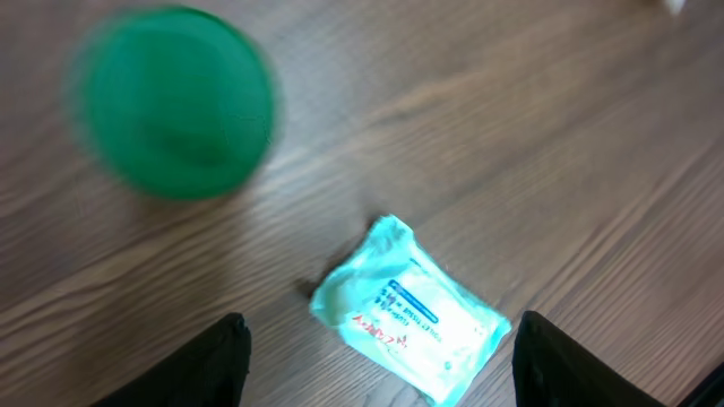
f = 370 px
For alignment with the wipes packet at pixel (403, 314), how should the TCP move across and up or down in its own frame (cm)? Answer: right: 2.4 centimeters; down: 8.4 centimeters
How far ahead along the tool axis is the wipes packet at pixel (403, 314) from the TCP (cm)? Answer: 9.8 centimeters
